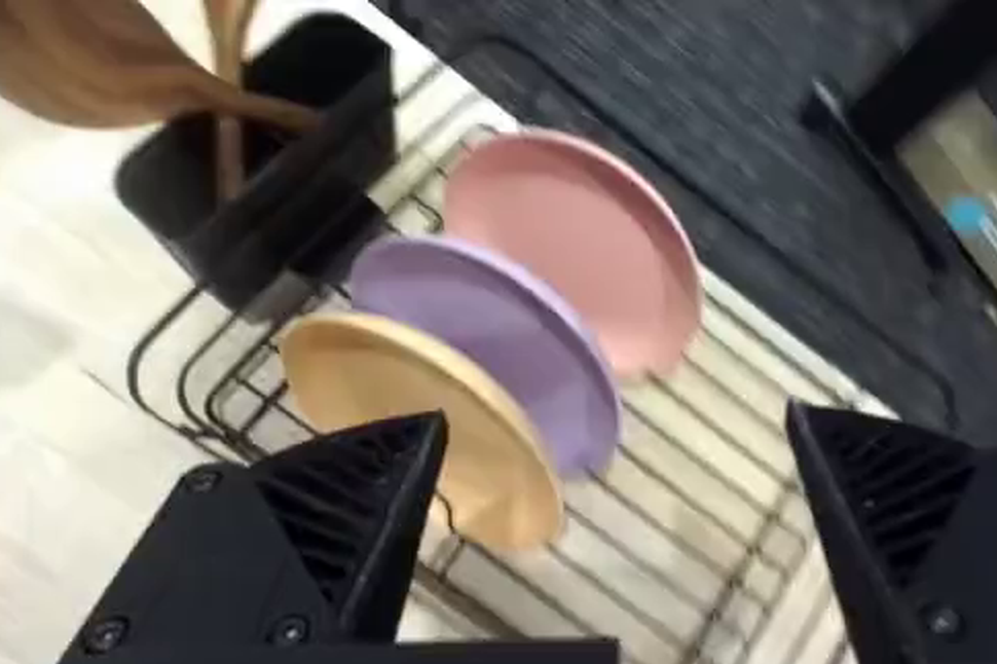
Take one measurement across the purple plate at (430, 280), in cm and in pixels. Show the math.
True size ≈ 15.3 cm
Edges: (381, 239), (617, 431)
Size in the image = sqrt((617 - 381)^2 + (431 - 239)^2) = 304 px
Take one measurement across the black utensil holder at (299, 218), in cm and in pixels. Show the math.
True size ≈ 14.8 cm
Edges: (176, 258), (392, 89)
Size in the image = sqrt((392 - 176)^2 + (258 - 89)^2) = 274 px
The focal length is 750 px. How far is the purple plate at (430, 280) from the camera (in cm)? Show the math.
Depth = focal length * true size / size in the image = 750 * 15.3 / 304 = 37.7 cm
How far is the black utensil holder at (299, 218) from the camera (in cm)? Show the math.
Depth = focal length * true size / size in the image = 750 * 14.8 / 274 = 40.5 cm
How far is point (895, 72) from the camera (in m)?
1.612
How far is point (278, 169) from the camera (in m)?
0.373
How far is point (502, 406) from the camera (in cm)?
32.9
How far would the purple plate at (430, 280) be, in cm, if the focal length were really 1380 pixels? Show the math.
Depth = focal length * true size / size in the image = 1380 * 15.3 / 304 = 69.5 cm
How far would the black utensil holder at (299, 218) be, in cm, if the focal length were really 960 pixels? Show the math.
Depth = focal length * true size / size in the image = 960 * 14.8 / 274 = 51.9 cm
